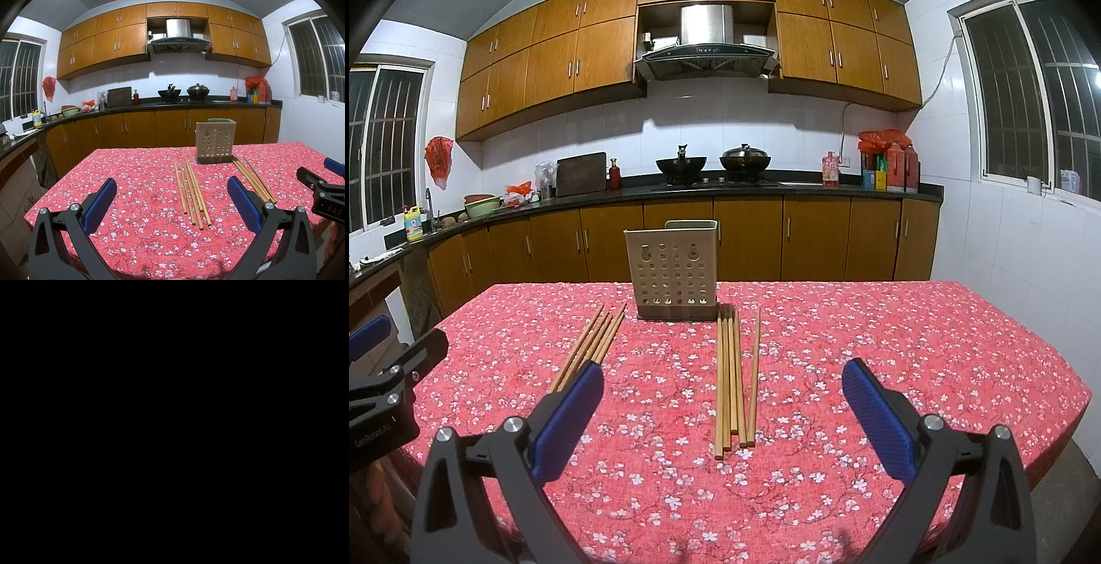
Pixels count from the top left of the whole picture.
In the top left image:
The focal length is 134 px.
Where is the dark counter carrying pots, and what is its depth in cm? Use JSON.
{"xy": [143, 106], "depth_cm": 156.0}
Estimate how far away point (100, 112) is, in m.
1.474
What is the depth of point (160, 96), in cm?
199.1
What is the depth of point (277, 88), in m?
1.534
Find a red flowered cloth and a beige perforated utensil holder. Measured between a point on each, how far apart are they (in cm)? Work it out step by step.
Red flowered cloth: at (138, 172), depth ≈ 40.9 cm
Beige perforated utensil holder: at (216, 140), depth ≈ 42.0 cm
Offset in the image plane ≈ 27.2 cm
Depth offset = 42.0 - 40.9 = 1.1 cm
Straight-line distance = √(offset in the image plane² + depth offset²) = √(27.2² + 1.1²) = 27.2 cm
